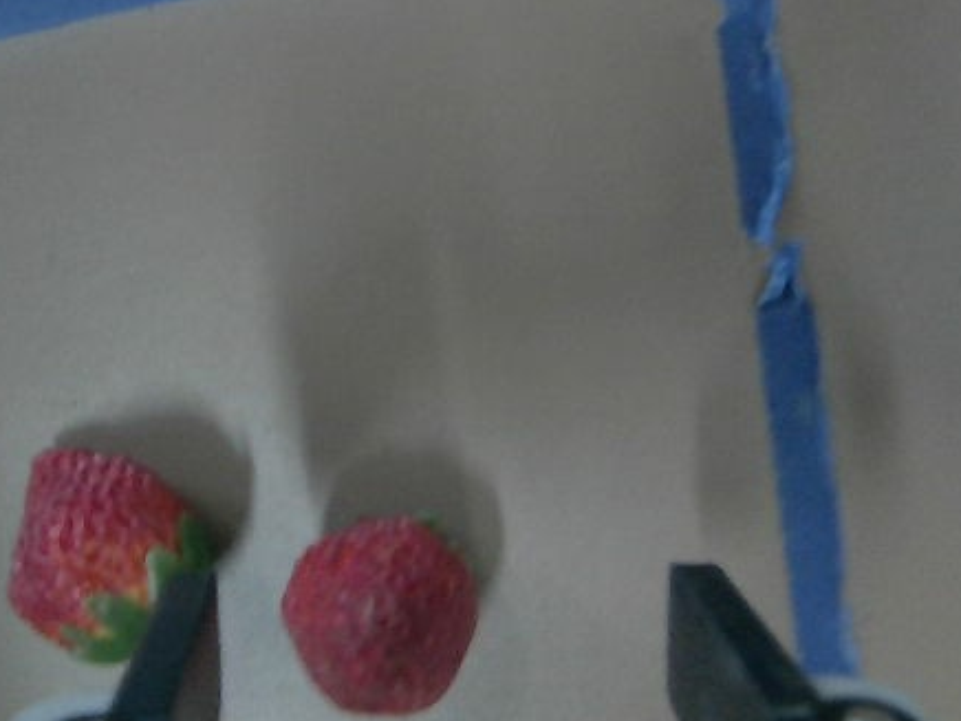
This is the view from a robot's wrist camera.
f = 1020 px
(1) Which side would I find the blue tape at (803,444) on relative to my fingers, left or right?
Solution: right
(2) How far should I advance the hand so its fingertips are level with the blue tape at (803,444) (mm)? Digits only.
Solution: 14
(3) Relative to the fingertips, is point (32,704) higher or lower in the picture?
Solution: lower
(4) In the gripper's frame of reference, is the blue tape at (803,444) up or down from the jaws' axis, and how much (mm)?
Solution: 24 up
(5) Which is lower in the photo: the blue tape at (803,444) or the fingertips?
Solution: the fingertips
